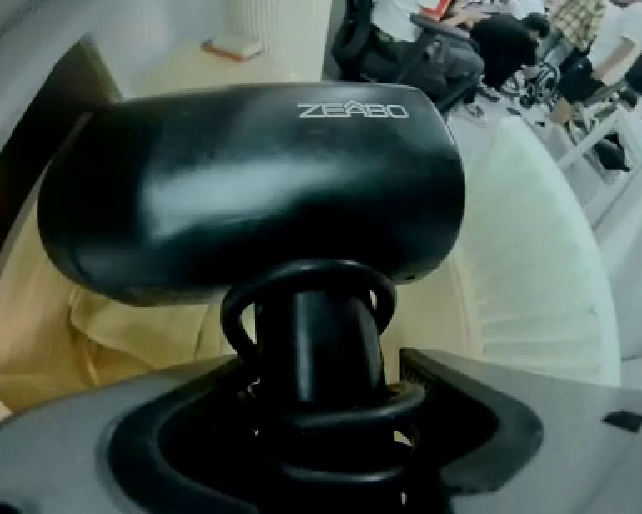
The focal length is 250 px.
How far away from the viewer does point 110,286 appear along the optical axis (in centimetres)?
8.2

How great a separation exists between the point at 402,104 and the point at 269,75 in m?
0.538

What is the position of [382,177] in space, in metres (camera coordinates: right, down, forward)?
(0.020, -0.025, 0.075)

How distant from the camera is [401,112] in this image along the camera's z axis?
77 mm

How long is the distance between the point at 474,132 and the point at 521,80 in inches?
57.04

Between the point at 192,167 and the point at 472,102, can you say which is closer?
the point at 192,167

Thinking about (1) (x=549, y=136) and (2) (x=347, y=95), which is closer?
(2) (x=347, y=95)

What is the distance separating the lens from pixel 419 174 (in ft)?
0.254

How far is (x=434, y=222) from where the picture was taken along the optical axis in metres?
0.085

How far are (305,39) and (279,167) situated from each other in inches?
26.42

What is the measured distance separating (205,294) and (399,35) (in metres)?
1.289

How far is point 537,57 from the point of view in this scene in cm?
120.2

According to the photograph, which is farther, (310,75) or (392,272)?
(310,75)

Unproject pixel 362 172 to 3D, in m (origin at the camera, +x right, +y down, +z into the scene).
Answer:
(0.013, -0.026, 0.074)

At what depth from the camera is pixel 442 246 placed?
9.3cm

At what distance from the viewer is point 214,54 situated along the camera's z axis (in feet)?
1.493

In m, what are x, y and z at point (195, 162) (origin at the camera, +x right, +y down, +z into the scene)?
(-0.038, -0.028, 0.068)

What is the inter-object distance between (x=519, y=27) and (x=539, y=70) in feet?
3.306

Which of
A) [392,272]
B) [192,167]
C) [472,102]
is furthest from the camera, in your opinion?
[472,102]

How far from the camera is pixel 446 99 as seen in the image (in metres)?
1.157

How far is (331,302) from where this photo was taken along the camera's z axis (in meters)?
0.086

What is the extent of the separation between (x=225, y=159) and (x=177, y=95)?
40mm

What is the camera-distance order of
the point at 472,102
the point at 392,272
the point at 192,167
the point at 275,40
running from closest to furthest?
the point at 192,167, the point at 392,272, the point at 275,40, the point at 472,102
